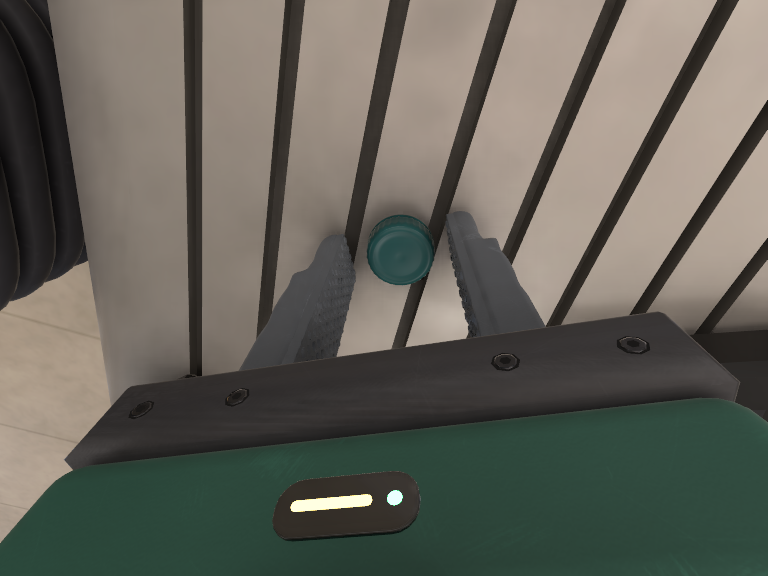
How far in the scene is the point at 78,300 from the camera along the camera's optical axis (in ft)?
4.12

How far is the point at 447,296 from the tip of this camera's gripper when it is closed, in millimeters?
37

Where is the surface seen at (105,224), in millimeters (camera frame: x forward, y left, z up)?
(189, 135, 31)

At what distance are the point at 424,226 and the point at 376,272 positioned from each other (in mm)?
30

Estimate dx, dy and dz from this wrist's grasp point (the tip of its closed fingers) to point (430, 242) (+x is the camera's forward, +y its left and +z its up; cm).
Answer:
(-1.4, -1.3, 0.1)

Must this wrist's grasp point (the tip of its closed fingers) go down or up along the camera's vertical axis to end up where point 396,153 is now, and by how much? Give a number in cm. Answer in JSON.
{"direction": "up", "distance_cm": 3.8}

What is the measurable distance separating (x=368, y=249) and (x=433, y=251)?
0.095 feet

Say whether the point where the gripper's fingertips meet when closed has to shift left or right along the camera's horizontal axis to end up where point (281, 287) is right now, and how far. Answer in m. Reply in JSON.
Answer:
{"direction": "left", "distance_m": 0.060}

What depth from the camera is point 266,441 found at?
0.07 metres

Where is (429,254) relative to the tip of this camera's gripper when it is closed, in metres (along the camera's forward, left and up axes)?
(-0.012, -0.013, -0.005)

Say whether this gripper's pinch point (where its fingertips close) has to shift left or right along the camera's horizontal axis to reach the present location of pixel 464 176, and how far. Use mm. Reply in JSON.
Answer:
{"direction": "right", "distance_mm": 28}

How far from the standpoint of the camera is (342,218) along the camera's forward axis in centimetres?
18.0

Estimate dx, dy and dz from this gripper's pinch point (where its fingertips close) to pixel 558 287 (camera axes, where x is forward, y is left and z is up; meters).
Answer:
(0.007, -0.079, -0.019)

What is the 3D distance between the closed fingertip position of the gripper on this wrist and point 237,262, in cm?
8.1

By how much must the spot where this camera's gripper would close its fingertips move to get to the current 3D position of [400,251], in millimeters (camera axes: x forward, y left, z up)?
(-12, 0, -3)

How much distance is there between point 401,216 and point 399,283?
3.1cm

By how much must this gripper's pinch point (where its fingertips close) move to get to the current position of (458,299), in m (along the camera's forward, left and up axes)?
(0.013, -0.031, -0.025)

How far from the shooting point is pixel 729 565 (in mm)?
36

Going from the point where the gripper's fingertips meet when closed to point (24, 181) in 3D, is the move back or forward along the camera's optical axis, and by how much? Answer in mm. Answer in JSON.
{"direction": "forward", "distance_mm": 118}

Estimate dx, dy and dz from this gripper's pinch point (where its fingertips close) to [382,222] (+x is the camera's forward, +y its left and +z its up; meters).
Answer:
(-0.008, 0.008, 0.010)
